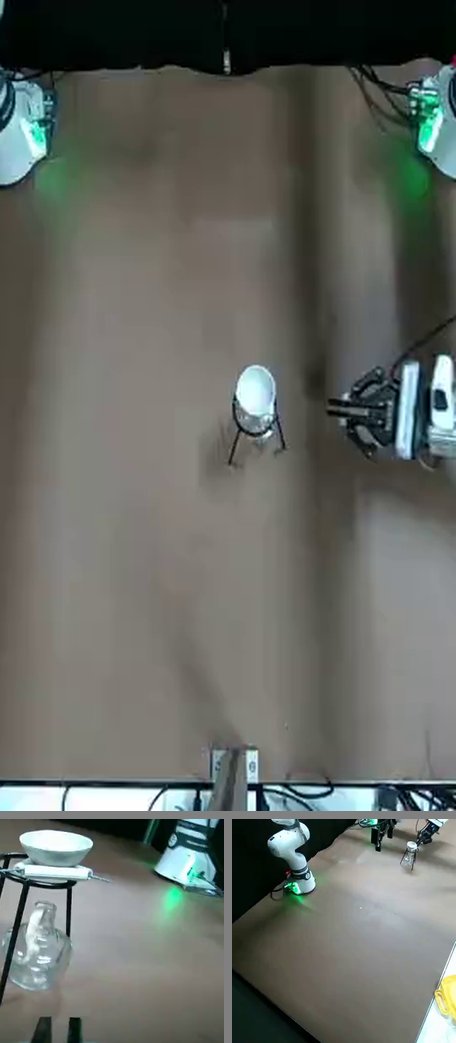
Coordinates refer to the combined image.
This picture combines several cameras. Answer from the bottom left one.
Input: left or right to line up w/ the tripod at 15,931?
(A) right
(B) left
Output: (B)
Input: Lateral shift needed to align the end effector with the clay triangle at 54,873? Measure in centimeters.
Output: left by 1.1 centimeters
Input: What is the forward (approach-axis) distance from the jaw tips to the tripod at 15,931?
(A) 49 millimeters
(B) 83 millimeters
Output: (B)
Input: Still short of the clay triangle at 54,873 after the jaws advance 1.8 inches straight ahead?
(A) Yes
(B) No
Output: (A)
